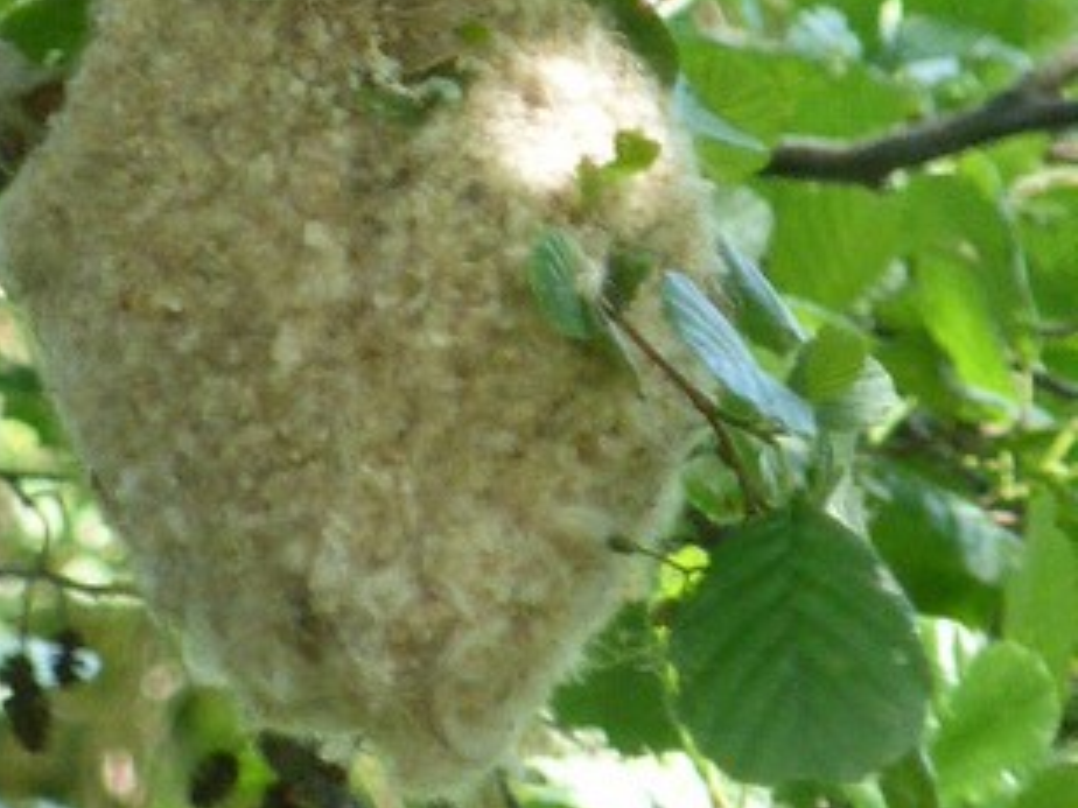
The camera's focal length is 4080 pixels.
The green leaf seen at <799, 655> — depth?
68 centimetres
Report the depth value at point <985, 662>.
82 centimetres
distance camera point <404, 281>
68 centimetres
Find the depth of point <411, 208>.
69 centimetres
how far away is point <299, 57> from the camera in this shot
71 centimetres
